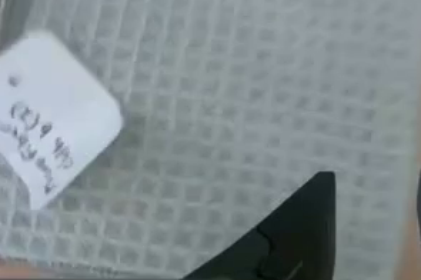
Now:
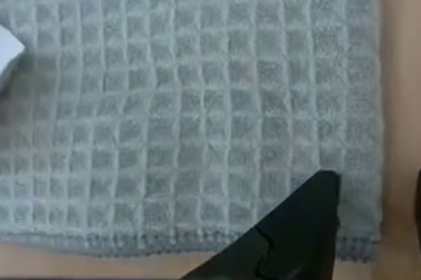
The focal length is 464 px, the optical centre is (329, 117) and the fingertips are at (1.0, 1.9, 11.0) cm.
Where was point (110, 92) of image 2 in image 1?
[200, 159]
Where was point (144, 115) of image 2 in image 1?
[231, 184]
